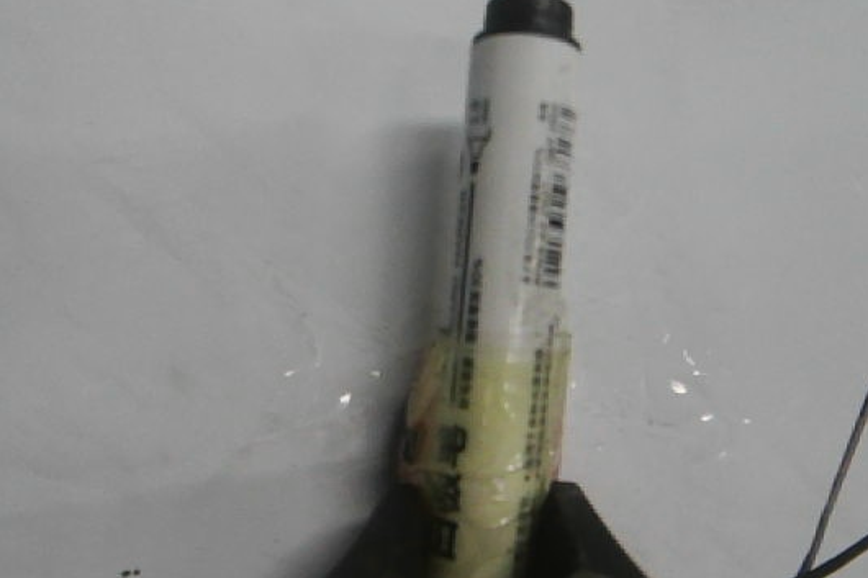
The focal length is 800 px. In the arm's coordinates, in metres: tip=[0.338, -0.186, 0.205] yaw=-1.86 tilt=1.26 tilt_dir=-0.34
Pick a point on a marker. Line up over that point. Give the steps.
Marker: at (516, 200)
Spot straight below the gripper: (481, 544)
Offset right in the picture ≈ -0.007 m (measured parallel to the ground, though from here the point appears right of the landing spot)
Offset up in the picture ≈ 0.016 m
Picture right, in the arm's axes = (cos(yaw), sin(yaw)) = (cos(-1.86), sin(-1.86)) = (-0.285, -0.958)
Picture up, in the arm's axes = (-sin(yaw), cos(yaw)) = (0.958, -0.285)
Move = offset right × picture right + offset up × picture up = -0.007 × (-0.285, -0.958) + 0.016 × (0.958, -0.285) = (0.017, 0.002) m
Target = tip + move = (0.338, -0.186) + (0.017, 0.002) = (0.355, -0.184) m
Length of the move = √(0.017² + 0.002²) = 0.017 m
Lined up already (within 0.02 m)? 0.017 < 0.02, so yes
